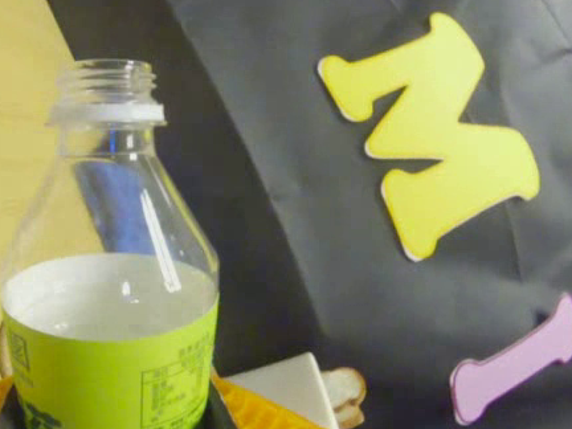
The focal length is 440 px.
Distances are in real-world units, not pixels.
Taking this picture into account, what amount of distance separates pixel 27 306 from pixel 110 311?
0.021 metres

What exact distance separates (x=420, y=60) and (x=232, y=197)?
0.421 metres

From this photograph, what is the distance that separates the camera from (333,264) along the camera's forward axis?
63.1 centimetres

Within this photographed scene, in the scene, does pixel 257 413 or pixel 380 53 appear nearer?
pixel 257 413

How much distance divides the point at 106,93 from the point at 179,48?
1.915ft

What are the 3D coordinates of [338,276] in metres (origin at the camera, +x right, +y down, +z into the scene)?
(0.082, 0.102, 0.632)

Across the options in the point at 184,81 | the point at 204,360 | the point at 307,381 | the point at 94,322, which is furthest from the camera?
the point at 184,81

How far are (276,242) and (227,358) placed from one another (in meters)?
0.212

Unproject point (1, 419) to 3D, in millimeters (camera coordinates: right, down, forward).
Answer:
(-72, 68, 86)

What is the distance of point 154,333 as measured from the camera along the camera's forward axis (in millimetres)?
92

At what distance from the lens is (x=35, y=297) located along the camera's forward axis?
85 millimetres

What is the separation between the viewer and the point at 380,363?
638 millimetres

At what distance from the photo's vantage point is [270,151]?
2.041ft

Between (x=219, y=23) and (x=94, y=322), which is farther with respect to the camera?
(x=219, y=23)

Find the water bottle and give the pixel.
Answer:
(110, 293)

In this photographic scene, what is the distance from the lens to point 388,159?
2.128 ft

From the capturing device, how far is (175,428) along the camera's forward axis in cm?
10.3

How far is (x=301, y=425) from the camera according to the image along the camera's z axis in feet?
0.356
